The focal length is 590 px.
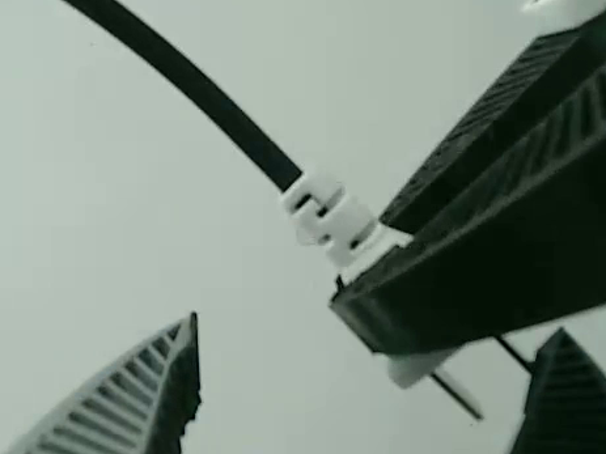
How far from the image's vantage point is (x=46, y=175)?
0.49 metres

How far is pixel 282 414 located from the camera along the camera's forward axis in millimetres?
517

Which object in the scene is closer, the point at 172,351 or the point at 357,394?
the point at 172,351

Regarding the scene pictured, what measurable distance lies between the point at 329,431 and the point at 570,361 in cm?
45.0

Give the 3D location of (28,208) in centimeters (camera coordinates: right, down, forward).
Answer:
(-22.9, -1.5, 48.1)

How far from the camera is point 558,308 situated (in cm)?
8.3

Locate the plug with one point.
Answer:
[330, 219]

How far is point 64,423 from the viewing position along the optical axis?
8.9 cm

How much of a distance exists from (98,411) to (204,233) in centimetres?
42.4

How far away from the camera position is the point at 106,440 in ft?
0.29

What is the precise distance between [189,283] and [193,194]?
0.08m

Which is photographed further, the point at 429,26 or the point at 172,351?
the point at 429,26

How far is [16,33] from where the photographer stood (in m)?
0.49

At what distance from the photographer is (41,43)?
0.49 metres

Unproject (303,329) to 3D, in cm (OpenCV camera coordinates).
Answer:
(0.0, 9.1, 52.6)

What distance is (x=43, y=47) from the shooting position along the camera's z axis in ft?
1.62

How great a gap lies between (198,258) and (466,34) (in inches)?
13.07
